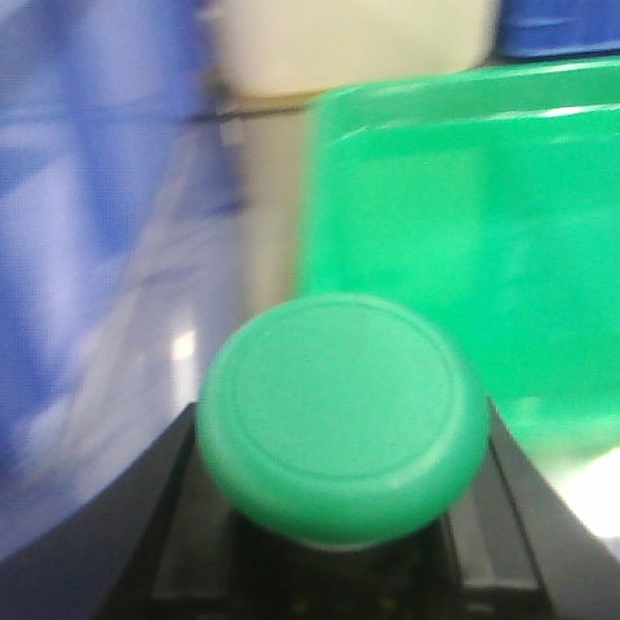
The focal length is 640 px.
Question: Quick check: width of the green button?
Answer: 1.4 in

